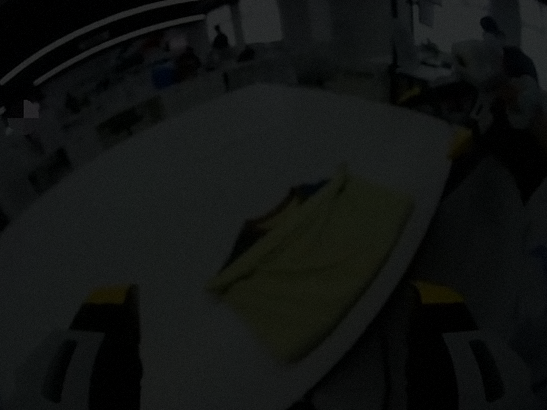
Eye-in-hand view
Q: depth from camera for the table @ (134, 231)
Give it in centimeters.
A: 44
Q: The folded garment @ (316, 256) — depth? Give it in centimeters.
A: 34
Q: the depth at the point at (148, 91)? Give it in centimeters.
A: 199
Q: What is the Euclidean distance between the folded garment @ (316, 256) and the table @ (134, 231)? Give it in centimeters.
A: 39
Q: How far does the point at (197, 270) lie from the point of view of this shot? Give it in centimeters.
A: 35
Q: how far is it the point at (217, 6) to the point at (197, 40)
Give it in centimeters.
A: 112
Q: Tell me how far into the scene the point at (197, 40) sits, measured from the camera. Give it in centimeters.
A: 443
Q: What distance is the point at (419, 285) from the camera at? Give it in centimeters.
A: 9
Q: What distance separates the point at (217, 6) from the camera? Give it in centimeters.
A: 404
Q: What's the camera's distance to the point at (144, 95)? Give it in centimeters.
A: 197
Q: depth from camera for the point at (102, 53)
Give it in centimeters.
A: 348
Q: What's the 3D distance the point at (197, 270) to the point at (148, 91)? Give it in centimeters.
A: 244
